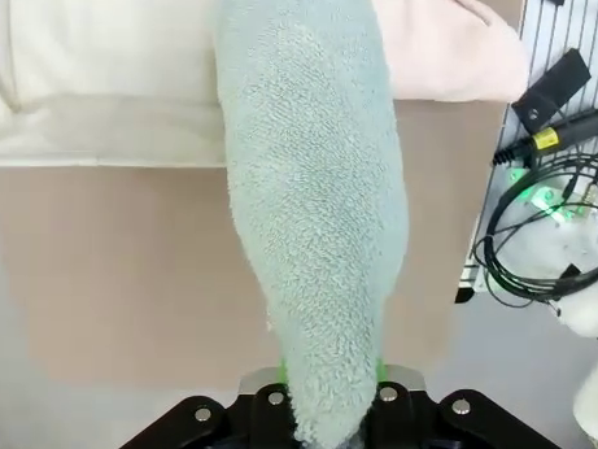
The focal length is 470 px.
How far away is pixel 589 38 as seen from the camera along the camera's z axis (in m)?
0.61

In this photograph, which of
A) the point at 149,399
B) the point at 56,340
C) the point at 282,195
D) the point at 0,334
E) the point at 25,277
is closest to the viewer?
the point at 282,195

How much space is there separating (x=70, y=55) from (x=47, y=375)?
45.8cm

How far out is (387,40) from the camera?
0.37m

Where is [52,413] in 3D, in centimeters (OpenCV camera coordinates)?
(-112.9, 85.9, 181.9)

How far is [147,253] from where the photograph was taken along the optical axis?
52.6 cm

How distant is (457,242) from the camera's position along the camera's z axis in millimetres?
575

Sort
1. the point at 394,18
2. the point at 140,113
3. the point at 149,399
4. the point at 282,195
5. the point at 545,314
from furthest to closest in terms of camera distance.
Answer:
the point at 545,314, the point at 149,399, the point at 140,113, the point at 394,18, the point at 282,195

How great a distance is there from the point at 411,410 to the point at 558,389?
284.7cm

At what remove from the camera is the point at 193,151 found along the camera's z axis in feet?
1.16

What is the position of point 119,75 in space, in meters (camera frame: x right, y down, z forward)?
(-0.176, -0.144, 0.421)

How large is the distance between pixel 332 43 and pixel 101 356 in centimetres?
57.5

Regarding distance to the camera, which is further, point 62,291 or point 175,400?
point 175,400

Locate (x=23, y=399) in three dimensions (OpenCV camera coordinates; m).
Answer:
(-1.245, 0.786, 1.765)

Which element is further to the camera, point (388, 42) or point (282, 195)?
point (388, 42)

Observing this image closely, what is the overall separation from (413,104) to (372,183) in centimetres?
37.2

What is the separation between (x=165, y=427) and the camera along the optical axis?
98mm

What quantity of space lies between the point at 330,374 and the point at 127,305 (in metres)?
0.51

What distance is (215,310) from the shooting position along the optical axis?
57.8 cm

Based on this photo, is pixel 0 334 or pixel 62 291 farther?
pixel 0 334

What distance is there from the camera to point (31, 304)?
0.54 metres

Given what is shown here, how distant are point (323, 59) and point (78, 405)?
2103mm

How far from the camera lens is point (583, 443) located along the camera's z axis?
280.4 centimetres
